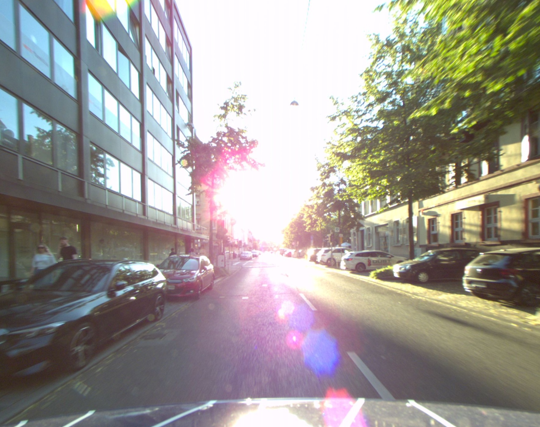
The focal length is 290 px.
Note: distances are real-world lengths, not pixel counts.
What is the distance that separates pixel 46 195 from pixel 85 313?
786 centimetres

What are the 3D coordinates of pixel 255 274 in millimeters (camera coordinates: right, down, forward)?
(-1088, 4365, 20038)

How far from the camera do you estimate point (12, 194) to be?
23.3ft

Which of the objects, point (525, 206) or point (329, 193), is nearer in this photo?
point (525, 206)

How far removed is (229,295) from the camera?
10.8m

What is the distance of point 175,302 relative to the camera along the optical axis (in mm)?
9463

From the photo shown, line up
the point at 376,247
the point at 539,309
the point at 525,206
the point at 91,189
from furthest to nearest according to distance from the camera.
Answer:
the point at 376,247 > the point at 525,206 > the point at 91,189 > the point at 539,309

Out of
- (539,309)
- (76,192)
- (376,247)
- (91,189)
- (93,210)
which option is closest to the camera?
(539,309)

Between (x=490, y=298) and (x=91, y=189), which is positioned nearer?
(x=490, y=298)

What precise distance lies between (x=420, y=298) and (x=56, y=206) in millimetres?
12043

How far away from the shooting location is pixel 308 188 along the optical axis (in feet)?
101

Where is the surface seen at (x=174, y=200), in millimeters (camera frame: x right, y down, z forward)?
(-7991, -945, 24075)

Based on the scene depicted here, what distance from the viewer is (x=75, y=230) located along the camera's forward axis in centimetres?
1130

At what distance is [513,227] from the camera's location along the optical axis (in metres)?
14.6

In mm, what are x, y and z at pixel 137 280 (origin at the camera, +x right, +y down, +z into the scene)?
(-3133, 1570, 6540)

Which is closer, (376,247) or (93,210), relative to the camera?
(93,210)

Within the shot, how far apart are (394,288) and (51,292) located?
11867mm

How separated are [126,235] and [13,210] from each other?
7.35 meters

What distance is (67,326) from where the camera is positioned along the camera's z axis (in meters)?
3.46

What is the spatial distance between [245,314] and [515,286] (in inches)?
263

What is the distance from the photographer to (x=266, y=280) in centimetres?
1561

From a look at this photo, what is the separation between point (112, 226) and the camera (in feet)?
44.4

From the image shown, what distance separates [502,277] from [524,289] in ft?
1.59
